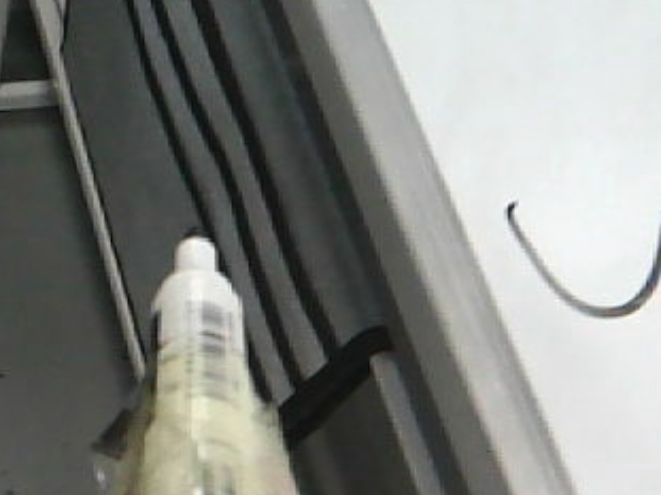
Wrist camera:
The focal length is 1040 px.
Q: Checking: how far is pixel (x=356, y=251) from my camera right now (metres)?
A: The camera is 0.463 m from pixel (x=356, y=251).
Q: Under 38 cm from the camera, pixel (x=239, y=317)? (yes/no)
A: yes
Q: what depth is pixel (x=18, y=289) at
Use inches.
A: Somewhere near 46.4 in.
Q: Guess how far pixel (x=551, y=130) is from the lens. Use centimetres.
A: Pixel (x=551, y=130) sits about 34.1 cm away.
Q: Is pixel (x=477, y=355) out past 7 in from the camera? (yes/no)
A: yes
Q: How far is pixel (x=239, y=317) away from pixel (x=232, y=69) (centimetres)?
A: My estimate is 38.9 cm.
